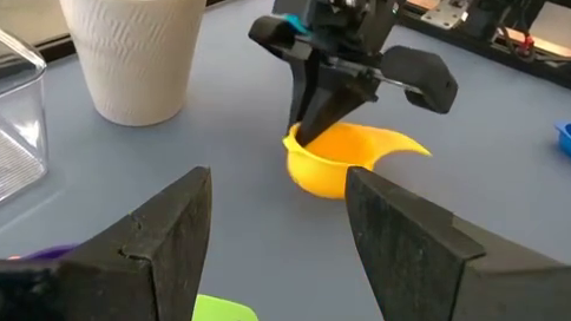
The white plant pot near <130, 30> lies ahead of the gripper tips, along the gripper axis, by 20 centimetres.
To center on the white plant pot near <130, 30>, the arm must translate left.
